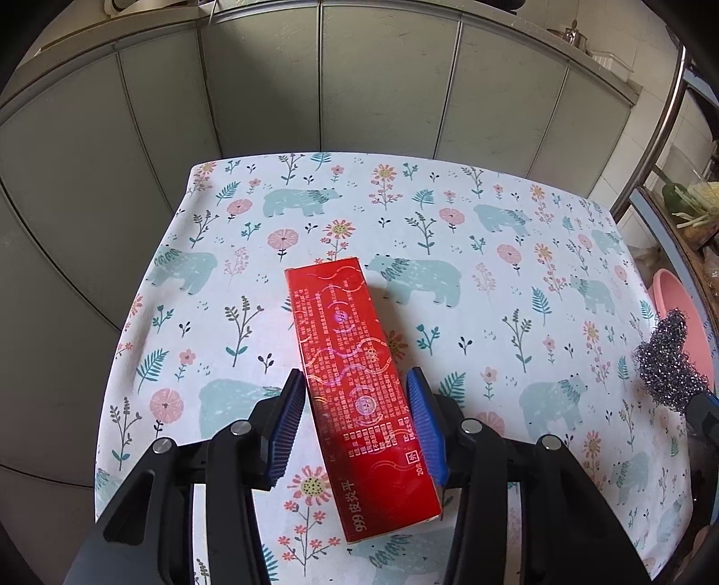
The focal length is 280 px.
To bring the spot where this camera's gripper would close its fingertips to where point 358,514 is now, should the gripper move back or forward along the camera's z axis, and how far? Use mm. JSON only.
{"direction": "back", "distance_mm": 47}

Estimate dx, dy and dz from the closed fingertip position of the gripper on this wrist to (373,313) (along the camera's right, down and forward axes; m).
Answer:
(0.008, -0.031, 0.002)

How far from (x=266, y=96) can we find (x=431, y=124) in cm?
54.1

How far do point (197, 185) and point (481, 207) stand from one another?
26.7 centimetres

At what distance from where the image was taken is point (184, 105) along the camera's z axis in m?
0.515

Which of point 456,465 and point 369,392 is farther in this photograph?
point 369,392

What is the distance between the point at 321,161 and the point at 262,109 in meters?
0.735

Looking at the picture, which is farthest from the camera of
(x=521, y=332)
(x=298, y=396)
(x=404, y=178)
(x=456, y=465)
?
(x=404, y=178)

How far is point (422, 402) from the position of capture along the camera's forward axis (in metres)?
0.095

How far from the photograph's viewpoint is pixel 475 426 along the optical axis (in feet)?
0.249

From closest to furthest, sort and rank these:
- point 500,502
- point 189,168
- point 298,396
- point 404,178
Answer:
point 500,502
point 298,396
point 404,178
point 189,168

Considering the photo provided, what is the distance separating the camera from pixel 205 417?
0.405 feet

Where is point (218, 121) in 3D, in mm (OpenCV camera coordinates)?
(-477, -634, 708)

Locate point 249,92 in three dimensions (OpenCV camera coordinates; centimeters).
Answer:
(-34.1, -67.5, 63.4)

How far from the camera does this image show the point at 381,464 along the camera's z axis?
0.094 meters

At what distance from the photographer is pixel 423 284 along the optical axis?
0.579ft

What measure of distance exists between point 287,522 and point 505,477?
0.103 meters

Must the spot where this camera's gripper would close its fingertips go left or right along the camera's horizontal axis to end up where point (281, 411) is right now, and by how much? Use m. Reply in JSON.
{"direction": "left", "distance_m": 0.026}

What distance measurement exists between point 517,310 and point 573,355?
0.059 metres

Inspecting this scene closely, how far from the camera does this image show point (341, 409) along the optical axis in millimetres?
107

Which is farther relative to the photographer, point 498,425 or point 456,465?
point 498,425

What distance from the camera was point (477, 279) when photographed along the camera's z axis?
18.2 centimetres

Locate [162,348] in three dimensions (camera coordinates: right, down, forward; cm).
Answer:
(-12.1, 2.6, 14.1)

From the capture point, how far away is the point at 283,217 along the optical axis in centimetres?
20.3

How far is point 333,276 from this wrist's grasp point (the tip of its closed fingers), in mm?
53

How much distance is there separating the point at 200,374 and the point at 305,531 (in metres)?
0.101
